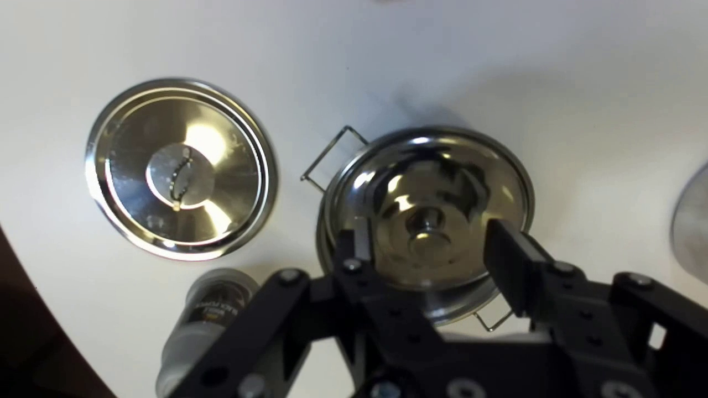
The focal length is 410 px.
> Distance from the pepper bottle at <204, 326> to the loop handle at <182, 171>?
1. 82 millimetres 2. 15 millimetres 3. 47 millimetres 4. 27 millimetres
1.
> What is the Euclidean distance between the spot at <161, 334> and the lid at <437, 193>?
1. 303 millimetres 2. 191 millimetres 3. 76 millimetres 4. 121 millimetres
2.
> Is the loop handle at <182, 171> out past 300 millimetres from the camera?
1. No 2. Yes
1.
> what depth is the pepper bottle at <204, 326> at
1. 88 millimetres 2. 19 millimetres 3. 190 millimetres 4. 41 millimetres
3.
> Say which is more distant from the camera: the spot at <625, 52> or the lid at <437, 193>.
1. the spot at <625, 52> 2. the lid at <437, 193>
1.
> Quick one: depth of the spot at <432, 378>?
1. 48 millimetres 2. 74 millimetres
2.
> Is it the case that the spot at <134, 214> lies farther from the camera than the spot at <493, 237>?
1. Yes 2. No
1.
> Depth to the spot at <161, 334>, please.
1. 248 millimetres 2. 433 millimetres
1.
